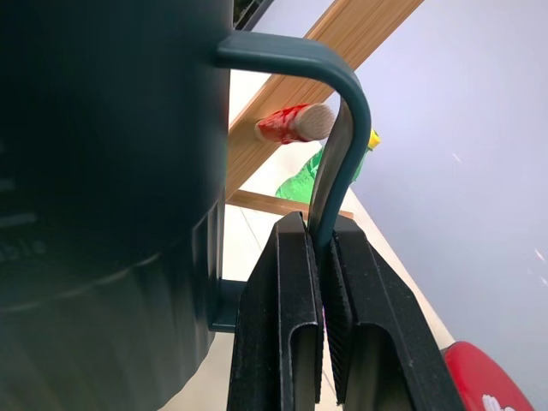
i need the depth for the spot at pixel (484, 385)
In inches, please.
15.2 in or so.
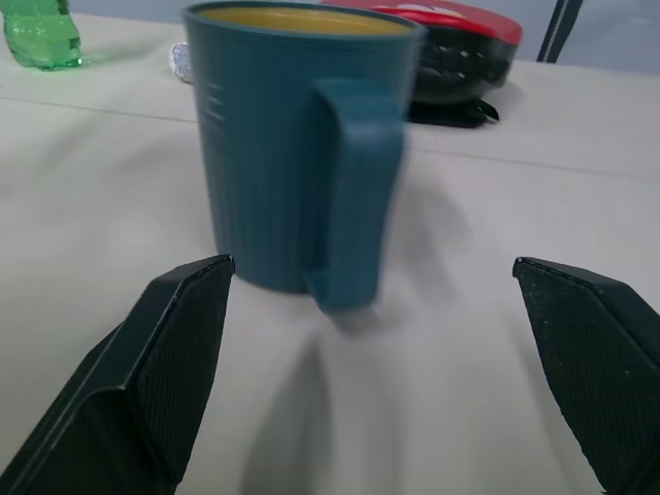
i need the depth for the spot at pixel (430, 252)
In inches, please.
7.6 in or so.
